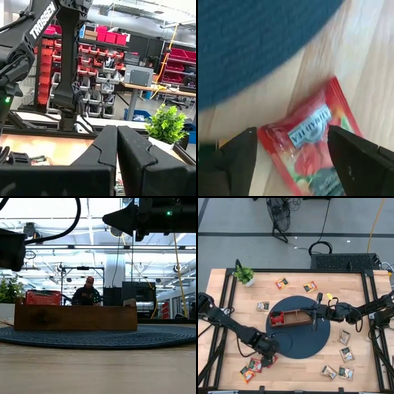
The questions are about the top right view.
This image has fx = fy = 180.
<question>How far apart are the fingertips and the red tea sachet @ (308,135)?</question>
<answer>From the end effector fingertips to the red tea sachet @ (308,135) it is 1.3 centimeters.</answer>
